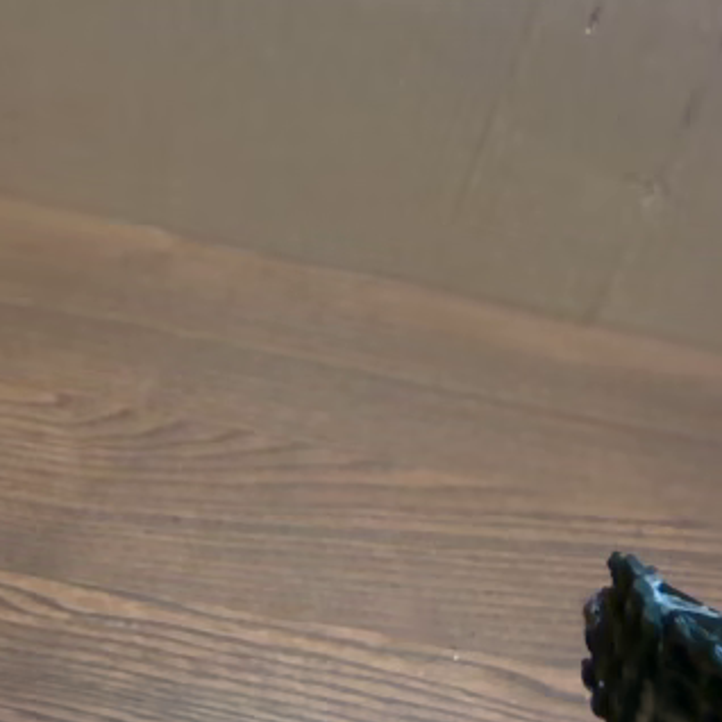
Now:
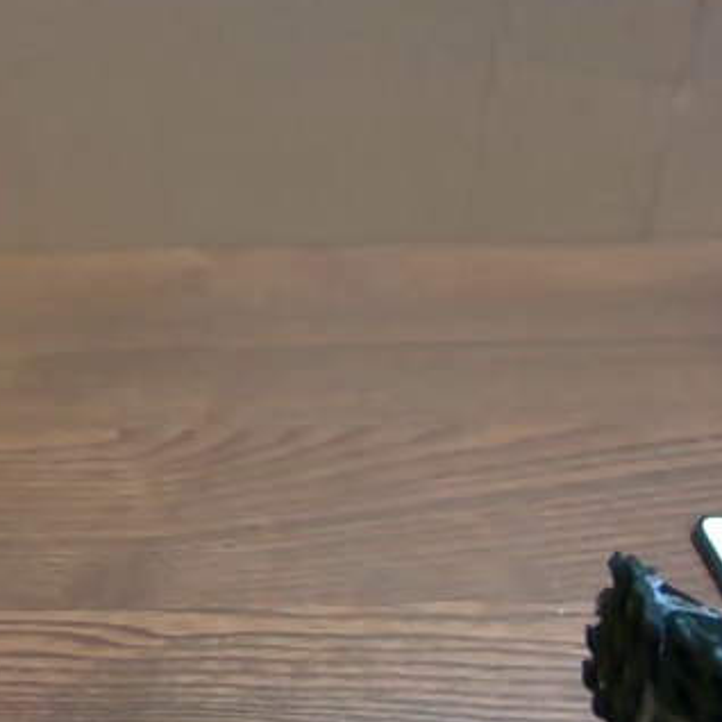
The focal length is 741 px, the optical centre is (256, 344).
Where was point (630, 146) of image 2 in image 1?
[594, 233]
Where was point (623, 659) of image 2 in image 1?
on the gripper
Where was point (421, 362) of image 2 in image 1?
[363, 391]
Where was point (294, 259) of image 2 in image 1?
[258, 264]
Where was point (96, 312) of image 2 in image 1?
[53, 270]
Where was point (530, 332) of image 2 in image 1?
[469, 386]
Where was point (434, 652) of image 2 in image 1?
[331, 675]
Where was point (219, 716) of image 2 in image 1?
[112, 700]
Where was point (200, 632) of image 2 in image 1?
[107, 613]
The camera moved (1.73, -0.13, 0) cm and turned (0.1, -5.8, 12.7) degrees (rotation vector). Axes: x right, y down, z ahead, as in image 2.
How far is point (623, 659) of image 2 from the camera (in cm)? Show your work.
Same point in image 1: it moves with the camera, so can't triangulate
Estimated depth ≈ 9.1 cm
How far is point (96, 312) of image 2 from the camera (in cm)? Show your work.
Same point in image 1: (53, 270)
Lens distortion: small
With the camera's turn undone = (53, 270) rotated by (-0.1, 5.8, -12.7) degrees = (120, 310)
Disparity in x = 120 - 96 = 24 px
Pixels from centre = 120 - 256 = -136 px
Depth = (focal length · move right - pixels from centre · move ahead) / disparity = (741 · 1.73 - (-136) · 0) / 24 = (1281.93 - 0) / 24 = 1281.93 / 24 = 53.4 cm
